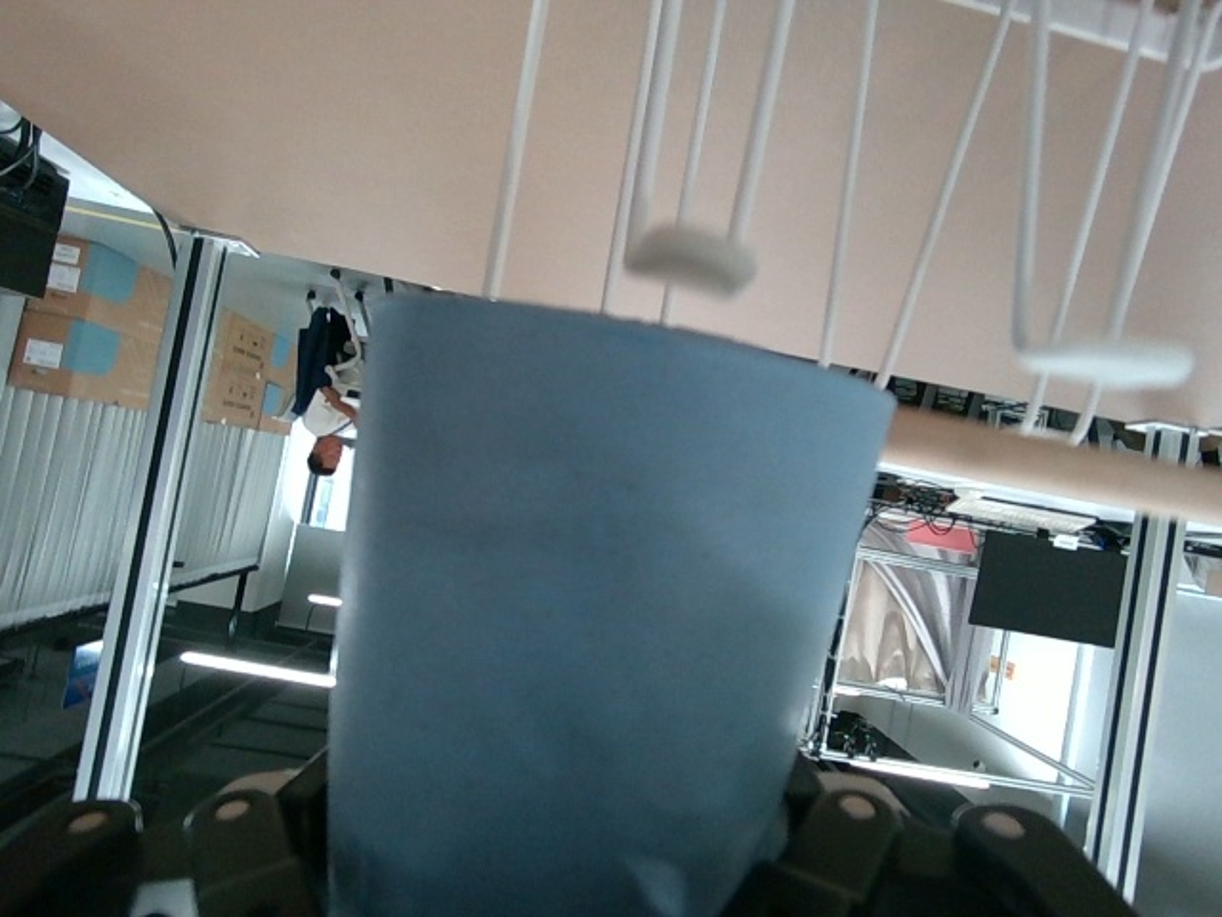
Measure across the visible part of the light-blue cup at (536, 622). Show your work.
Actual span: about 6.5 cm
Edge pixels: (344, 598), (824, 658)
Span in the image = sqrt((824 - 344)^2 + (658 - 598)^2) = 484 px
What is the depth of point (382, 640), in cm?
9.2
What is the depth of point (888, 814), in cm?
10.8
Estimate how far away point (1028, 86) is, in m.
0.29
